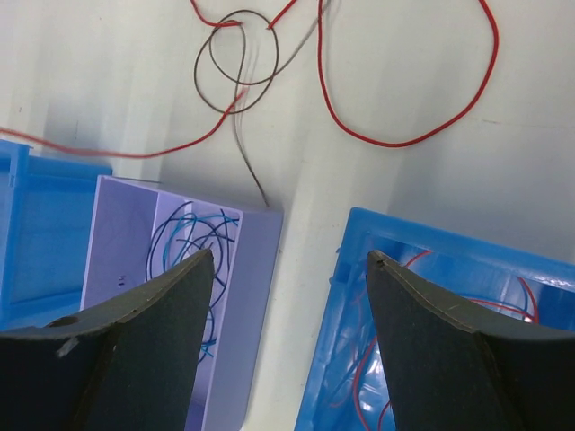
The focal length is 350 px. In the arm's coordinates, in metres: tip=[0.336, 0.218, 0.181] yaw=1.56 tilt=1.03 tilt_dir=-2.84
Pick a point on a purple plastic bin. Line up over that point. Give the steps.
Purple plastic bin: at (130, 206)
Where the gripper would land: (378, 248)
Offset right in the picture ≈ -0.246 m
Offset up in the picture ≈ 0.043 m
Picture right, in the arm's axes = (cos(yaw), sin(yaw)) = (cos(1.56), sin(1.56)) = (0.011, 1.000)
Picture up, in the arm's axes = (-sin(yaw), cos(yaw)) = (-1.000, 0.011)
Move = offset right · picture right + offset up · picture up = -0.246 · (0.011, 1.000) + 0.043 · (-1.000, 0.011) = (-0.046, -0.246) m
Target = tip + move = (0.336, 0.218) + (-0.046, -0.246) = (0.290, -0.028) m
Length of the move = √((-0.046)² + (-0.246)²) = 0.250 m
Lined up before moving (within 0.02 m)? 0.250 ≥ 0.02, so no
